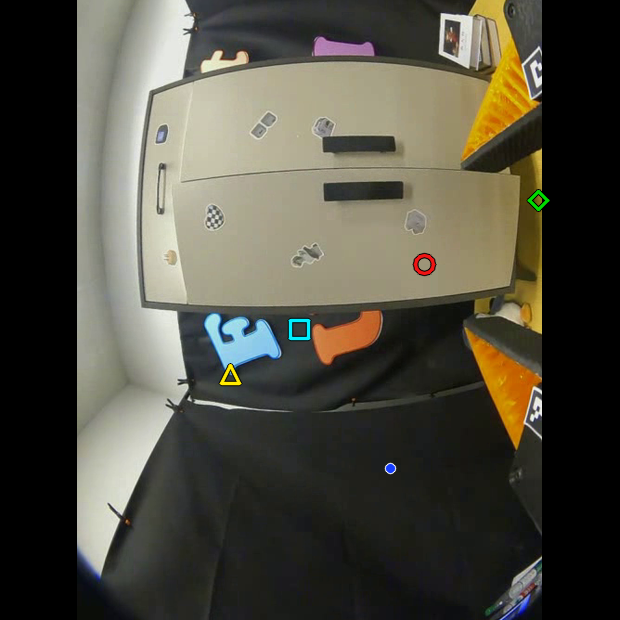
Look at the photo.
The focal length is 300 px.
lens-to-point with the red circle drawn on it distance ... 46 cm.
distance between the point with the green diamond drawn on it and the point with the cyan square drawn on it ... 98 cm.
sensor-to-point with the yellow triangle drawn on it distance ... 117 cm.
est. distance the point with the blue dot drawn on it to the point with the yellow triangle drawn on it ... 76 cm.
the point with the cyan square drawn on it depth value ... 114 cm.
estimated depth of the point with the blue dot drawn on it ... 80 cm.
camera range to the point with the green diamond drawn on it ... 46 cm.
